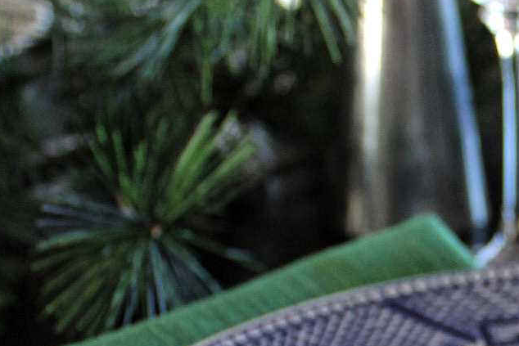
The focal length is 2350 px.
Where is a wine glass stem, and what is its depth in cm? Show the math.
Position in the image: (516, 133)
Edge pixels: (516, 11), (516, 260)
Apparent size = 260 − 11 = 249 px
Actual size ≈ 7.8 cm
Depth = focal length × actual size / apparent size = 2350 × 7.8 / 249 = 73.6 cm
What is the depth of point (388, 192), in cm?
75.3
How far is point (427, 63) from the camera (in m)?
0.740
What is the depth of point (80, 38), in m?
0.752
